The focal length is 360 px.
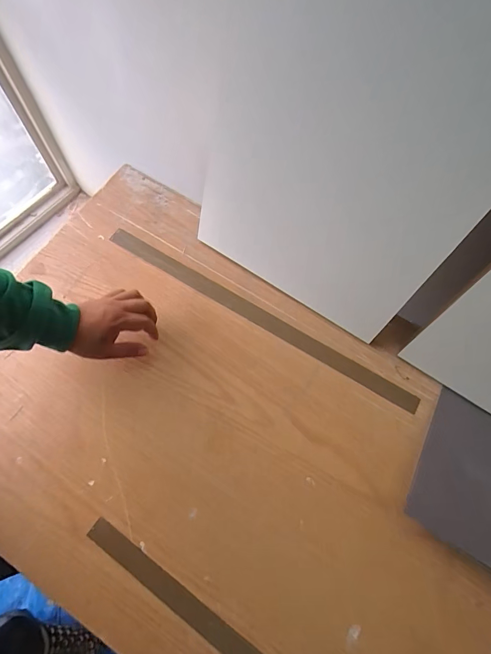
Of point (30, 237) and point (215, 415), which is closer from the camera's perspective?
point (215, 415)

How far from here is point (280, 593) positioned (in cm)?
45.9

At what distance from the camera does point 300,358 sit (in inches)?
22.49

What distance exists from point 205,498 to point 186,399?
140 mm

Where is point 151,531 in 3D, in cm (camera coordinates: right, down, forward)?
(-12.6, 27.3, 48.0)

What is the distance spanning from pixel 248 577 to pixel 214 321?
362 millimetres

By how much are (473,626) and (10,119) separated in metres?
1.629

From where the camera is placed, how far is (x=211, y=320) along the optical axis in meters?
0.591

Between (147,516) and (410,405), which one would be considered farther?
(410,405)

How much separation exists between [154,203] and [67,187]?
3.203 feet

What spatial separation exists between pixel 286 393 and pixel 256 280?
0.648 feet

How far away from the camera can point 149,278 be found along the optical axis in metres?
0.611

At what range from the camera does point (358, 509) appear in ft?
1.613

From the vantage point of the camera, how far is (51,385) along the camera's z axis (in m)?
0.542

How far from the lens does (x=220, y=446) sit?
1.715 feet

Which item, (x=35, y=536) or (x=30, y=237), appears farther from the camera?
(x=30, y=237)

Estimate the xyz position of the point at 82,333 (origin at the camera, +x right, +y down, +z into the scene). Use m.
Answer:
(-0.220, 0.008, 0.484)

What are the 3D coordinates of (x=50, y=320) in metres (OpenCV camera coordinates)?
(-0.250, -0.008, 0.459)

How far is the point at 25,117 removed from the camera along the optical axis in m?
1.121

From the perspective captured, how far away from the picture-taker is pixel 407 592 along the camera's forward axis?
0.457 m

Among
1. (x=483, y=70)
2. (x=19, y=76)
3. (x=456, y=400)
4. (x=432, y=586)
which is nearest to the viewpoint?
(x=483, y=70)

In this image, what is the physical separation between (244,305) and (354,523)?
0.356 metres

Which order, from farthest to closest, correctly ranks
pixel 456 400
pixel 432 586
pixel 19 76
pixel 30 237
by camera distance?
1. pixel 30 237
2. pixel 19 76
3. pixel 456 400
4. pixel 432 586
